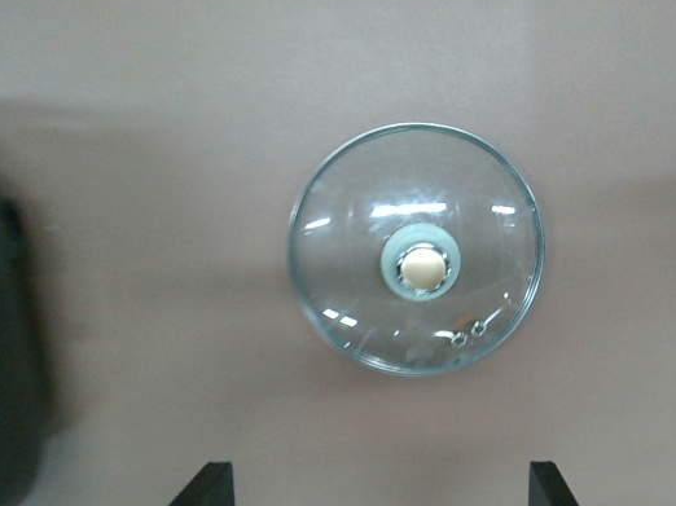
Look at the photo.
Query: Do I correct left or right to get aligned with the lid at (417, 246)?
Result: right
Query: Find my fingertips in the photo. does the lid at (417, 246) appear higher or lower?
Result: higher
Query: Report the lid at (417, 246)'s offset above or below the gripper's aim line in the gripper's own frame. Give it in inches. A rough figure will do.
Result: 3 in up
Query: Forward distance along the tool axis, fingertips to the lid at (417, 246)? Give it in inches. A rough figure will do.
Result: 11 in
